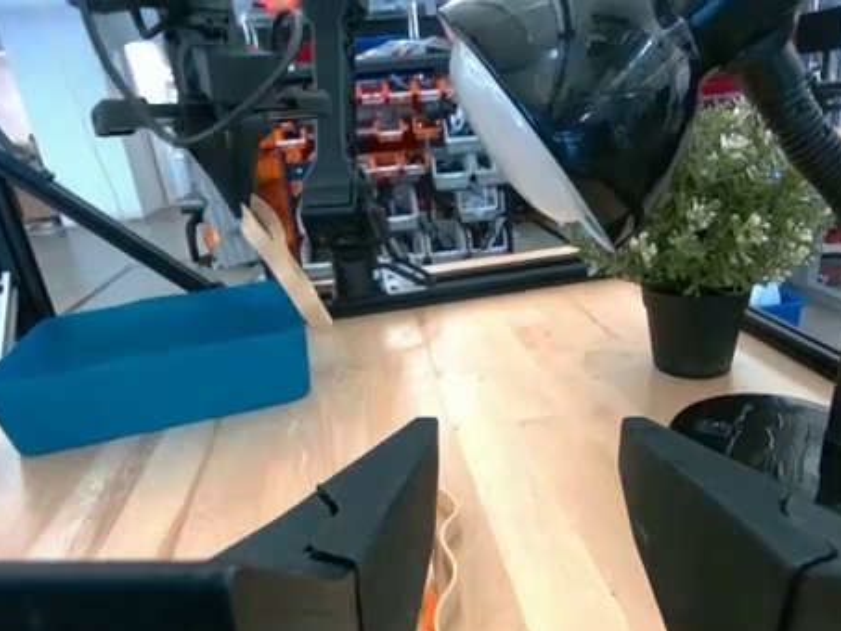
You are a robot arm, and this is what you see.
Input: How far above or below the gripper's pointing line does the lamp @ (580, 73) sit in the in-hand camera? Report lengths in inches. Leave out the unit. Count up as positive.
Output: 2.8
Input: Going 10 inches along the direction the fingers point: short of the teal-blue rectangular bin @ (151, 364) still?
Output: Yes
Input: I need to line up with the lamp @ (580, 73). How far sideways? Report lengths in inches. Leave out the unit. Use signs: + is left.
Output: -1.2
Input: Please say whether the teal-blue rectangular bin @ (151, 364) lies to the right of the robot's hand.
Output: No
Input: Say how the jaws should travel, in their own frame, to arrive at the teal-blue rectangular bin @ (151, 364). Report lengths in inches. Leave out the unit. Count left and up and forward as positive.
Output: [10.3, -5.1, 13.3]
